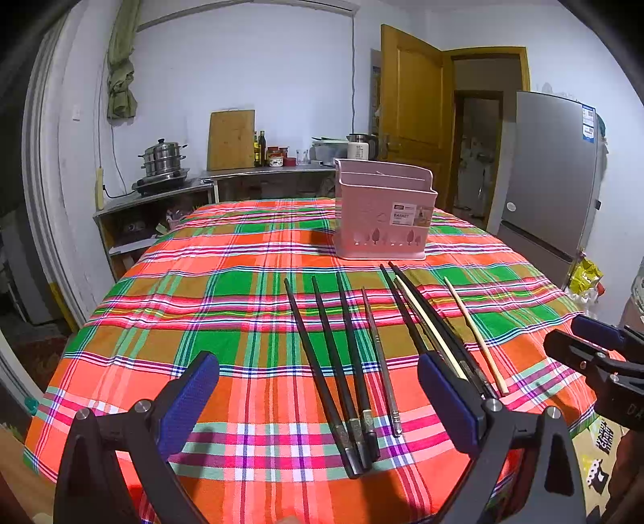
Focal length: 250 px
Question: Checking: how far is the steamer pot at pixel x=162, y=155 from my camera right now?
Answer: 41.9 inches

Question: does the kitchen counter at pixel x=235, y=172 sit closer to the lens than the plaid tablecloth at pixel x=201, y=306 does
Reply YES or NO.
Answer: NO

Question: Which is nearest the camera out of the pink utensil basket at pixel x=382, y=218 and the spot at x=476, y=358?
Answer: the spot at x=476, y=358

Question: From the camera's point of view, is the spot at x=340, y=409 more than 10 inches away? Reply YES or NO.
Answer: NO

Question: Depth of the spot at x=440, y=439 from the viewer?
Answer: 5.2 inches

